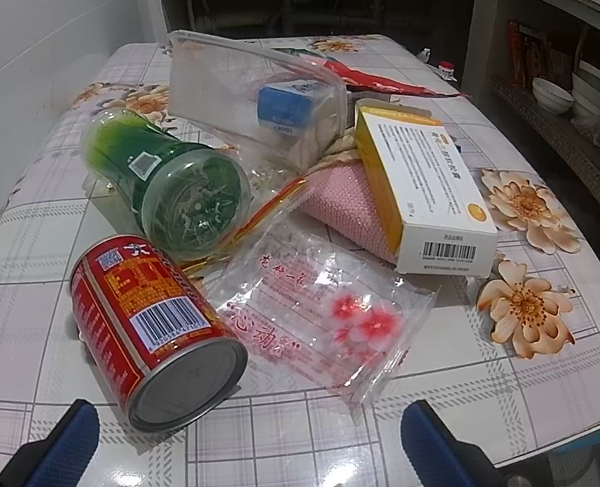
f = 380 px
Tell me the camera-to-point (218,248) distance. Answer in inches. about 9.5 inches
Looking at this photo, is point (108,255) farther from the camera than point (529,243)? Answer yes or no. no
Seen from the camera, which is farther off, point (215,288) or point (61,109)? point (61,109)
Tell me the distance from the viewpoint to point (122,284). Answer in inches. about 6.2 inches
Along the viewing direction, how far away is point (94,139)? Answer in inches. about 10.3 inches
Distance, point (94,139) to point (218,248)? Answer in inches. about 5.7 inches
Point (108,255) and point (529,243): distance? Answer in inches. about 12.4 inches
